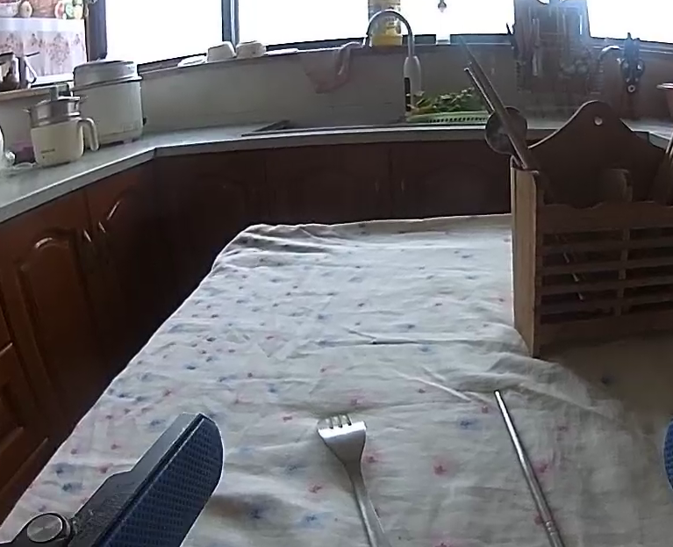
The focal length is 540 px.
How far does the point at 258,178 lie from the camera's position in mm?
1513

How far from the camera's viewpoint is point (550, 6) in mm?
1515

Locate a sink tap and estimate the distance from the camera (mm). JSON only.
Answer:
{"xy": [407, 75], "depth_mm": 1728}

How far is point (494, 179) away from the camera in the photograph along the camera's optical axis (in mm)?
1391

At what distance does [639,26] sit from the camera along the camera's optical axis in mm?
1757

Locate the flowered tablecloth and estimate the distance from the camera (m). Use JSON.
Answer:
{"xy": [305, 315], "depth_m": 0.489}

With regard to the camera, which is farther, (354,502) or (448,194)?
(448,194)

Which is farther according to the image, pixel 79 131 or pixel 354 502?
pixel 79 131

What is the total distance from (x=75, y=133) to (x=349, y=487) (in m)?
1.494

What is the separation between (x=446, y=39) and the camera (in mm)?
1835

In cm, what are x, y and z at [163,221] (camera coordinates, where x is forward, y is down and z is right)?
(161.8, -15.5, -54.0)

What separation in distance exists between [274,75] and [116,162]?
0.822 meters

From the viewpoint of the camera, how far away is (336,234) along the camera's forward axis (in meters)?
0.706

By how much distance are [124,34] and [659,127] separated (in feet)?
7.253

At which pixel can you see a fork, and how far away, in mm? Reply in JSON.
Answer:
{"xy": [375, 528], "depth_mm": 246}

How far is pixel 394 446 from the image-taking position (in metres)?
0.306

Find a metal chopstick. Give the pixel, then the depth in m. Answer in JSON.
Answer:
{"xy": [556, 542], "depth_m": 0.217}

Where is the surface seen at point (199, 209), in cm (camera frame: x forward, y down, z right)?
(158.0, -18.7, -41.3)

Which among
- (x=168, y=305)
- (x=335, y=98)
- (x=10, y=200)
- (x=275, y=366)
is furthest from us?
(x=335, y=98)

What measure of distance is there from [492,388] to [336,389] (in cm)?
10.6

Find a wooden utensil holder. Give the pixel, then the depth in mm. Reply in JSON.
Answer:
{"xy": [607, 246], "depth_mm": 351}

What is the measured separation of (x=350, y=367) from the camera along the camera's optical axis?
39.6 centimetres
